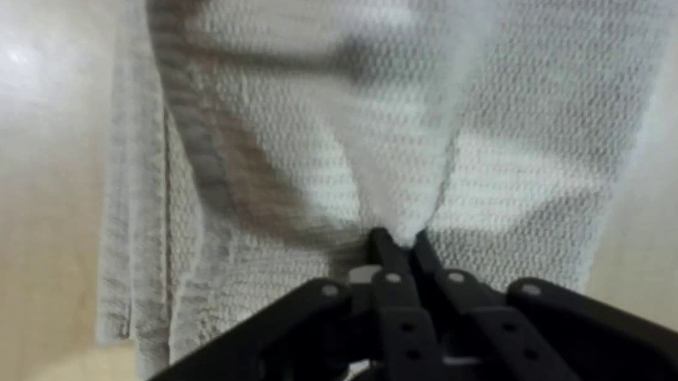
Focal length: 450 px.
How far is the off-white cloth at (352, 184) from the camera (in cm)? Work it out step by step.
True span ~ 18.0 cm
Opposite edges: (107, 184), (614, 184)
Span in the image = 614 - 107 = 507 px
Distance = focal length * true span / span in the image = 450 * 18.0 / 507 = 16.0 cm
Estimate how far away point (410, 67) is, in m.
0.14
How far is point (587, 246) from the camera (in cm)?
17.1
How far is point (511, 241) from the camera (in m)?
0.17
